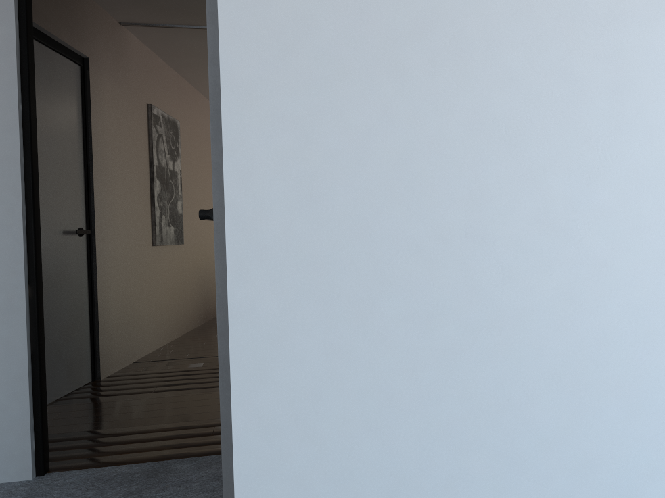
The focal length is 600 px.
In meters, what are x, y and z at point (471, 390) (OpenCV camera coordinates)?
(0.24, 0.24, 1.00)

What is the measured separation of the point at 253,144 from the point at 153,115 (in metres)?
4.42

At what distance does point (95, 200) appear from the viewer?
4.06m

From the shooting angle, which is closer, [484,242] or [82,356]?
[484,242]

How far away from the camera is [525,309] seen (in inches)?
39.0

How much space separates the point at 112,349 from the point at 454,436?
3696 millimetres

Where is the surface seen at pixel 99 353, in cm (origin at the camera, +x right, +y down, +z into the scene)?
(-150, 68, 407)

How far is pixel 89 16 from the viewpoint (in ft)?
13.3

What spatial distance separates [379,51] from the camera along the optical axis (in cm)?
99

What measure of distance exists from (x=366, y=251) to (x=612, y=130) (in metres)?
0.47

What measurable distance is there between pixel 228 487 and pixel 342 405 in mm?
775

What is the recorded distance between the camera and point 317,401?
1012 millimetres

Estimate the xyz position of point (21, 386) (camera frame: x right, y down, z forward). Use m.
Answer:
(-1.17, 0.52, 2.41)

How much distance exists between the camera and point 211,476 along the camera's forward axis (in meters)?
2.32

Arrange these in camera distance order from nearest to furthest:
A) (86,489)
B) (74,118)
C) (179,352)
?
(86,489)
(74,118)
(179,352)

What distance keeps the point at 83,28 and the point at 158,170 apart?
1.44m

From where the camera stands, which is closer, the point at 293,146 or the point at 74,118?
the point at 293,146

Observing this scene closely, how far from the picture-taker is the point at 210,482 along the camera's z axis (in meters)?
2.26

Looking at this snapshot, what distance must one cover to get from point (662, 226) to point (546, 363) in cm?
31

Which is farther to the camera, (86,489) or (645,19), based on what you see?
(86,489)

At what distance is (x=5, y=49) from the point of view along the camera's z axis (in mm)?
2381

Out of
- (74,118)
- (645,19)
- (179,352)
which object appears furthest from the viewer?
(179,352)

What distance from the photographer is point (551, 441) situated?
994 mm
